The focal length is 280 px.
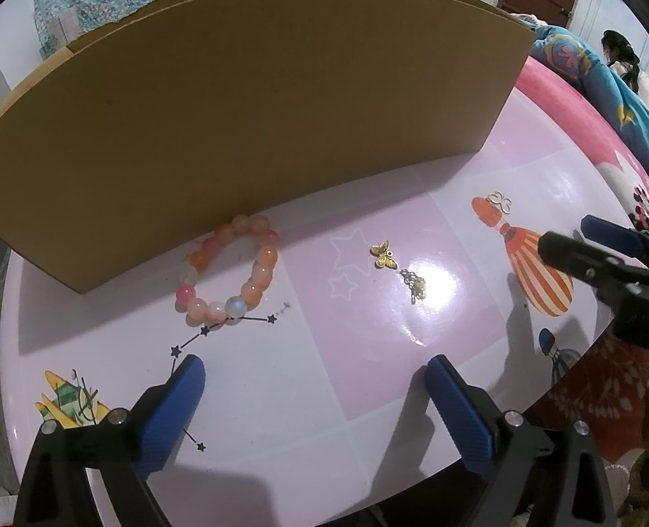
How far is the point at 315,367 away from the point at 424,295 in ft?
0.201

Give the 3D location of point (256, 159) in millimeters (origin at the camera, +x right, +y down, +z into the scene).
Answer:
(-28, -44, 111)

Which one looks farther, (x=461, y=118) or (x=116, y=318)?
(x=461, y=118)

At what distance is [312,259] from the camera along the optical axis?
0.133m

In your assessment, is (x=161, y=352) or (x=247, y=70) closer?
(x=247, y=70)

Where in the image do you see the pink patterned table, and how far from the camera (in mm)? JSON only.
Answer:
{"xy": [356, 368], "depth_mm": 111}

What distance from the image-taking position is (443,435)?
0.098 m

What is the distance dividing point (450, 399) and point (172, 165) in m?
0.134

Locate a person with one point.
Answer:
[621,60]

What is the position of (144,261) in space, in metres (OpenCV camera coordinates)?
(-0.096, -0.003, 0.128)

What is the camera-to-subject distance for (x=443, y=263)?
0.445ft

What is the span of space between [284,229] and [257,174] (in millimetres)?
33

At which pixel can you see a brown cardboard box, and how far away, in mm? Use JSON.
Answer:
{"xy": [240, 109], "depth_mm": 85}

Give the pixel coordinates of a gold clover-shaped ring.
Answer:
(500,201)

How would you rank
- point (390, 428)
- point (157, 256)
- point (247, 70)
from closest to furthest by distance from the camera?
point (247, 70) < point (390, 428) < point (157, 256)

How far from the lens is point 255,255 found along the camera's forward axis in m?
0.133

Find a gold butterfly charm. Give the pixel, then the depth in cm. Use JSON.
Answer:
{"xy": [383, 253], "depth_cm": 13.6}

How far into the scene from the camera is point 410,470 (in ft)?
0.300

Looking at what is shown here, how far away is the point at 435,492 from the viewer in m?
0.087

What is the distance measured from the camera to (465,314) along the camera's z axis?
12.4 centimetres

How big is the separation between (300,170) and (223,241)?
5.1cm

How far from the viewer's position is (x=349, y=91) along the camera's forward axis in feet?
0.318
